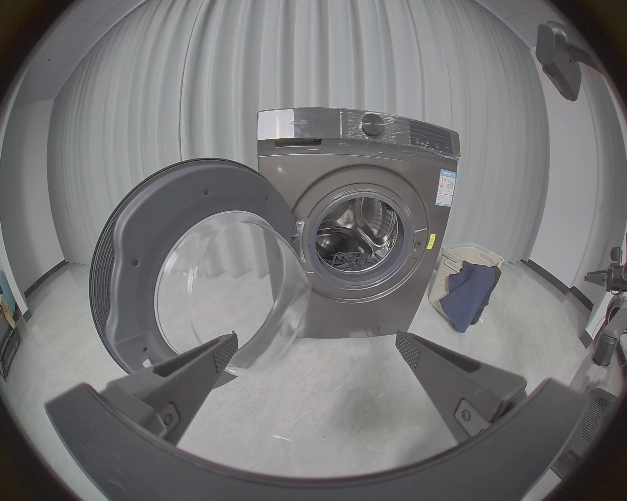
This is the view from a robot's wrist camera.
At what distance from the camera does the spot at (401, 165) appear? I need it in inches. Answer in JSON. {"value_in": 15.6}
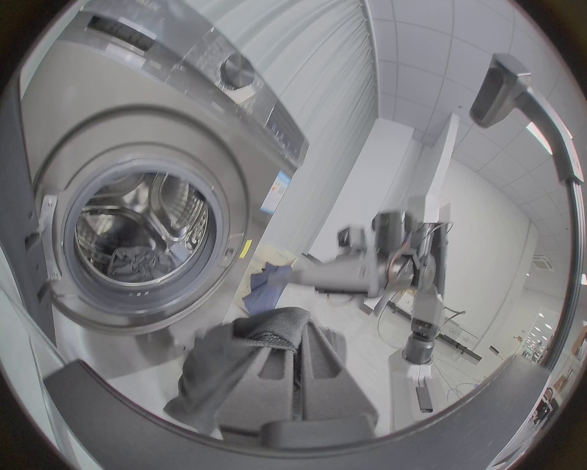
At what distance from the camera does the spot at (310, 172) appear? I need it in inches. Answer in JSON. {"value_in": 58.7}
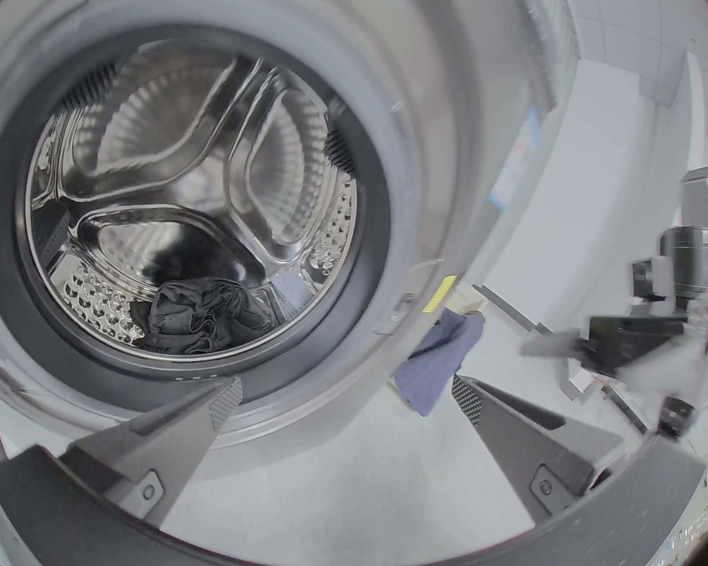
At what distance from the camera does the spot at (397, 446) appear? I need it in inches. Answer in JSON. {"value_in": 22.0}
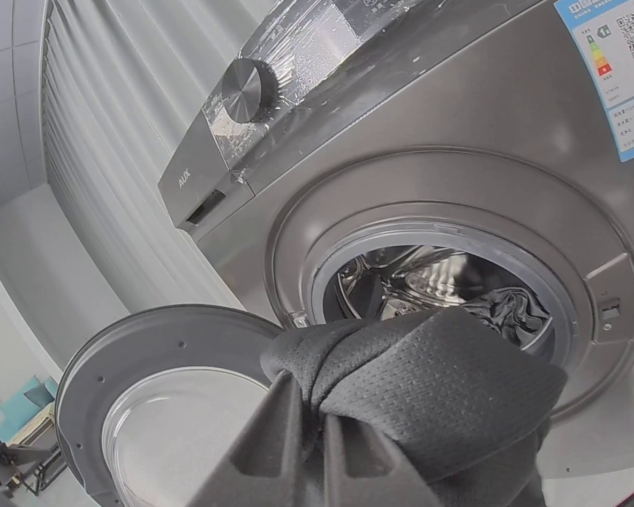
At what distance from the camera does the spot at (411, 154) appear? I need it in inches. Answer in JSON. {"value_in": 7.9}
